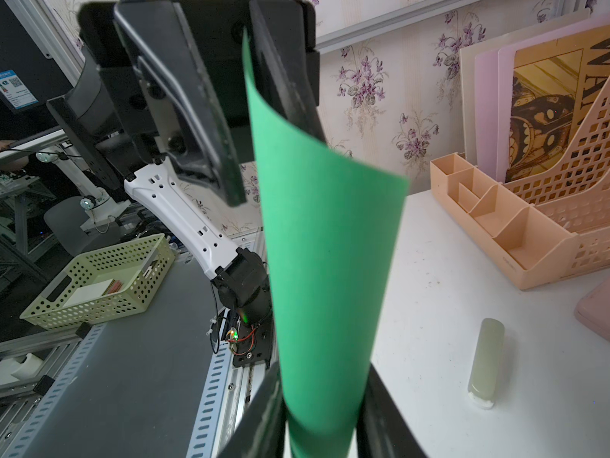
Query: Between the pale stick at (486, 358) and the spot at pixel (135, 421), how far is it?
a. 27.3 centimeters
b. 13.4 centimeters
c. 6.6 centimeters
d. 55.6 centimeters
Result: d
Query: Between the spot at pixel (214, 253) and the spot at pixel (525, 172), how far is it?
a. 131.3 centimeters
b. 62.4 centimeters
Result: b
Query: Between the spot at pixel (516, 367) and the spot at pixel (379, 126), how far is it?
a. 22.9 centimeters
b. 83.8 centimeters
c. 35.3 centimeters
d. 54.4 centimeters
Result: d
